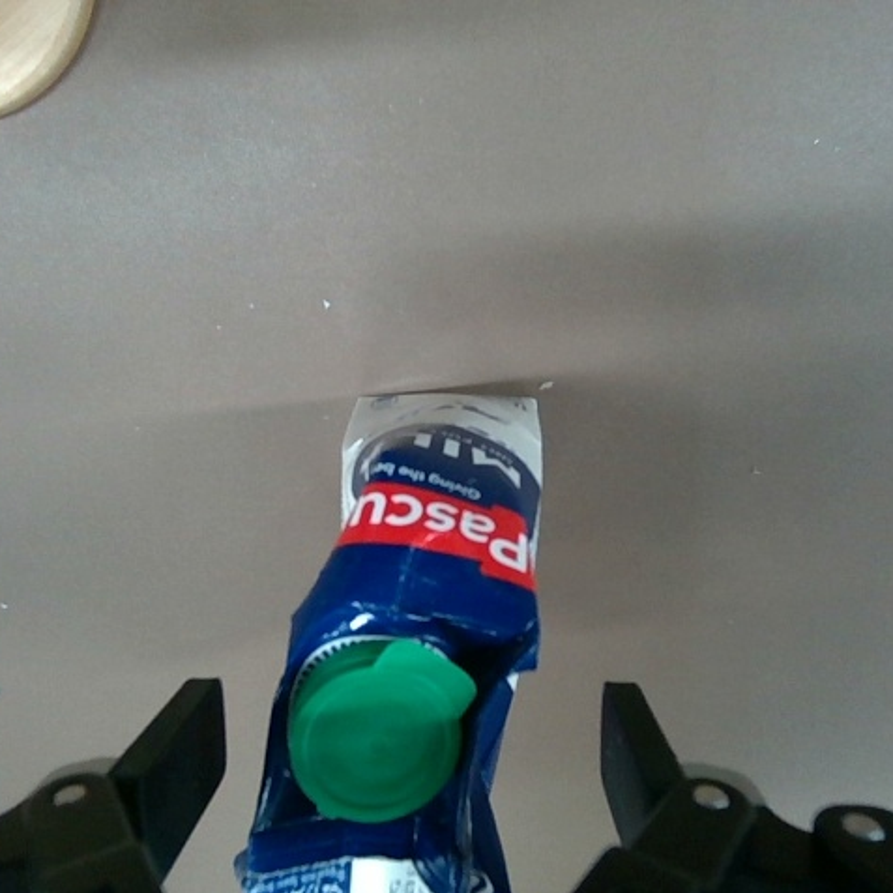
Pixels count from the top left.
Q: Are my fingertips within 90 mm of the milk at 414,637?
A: yes
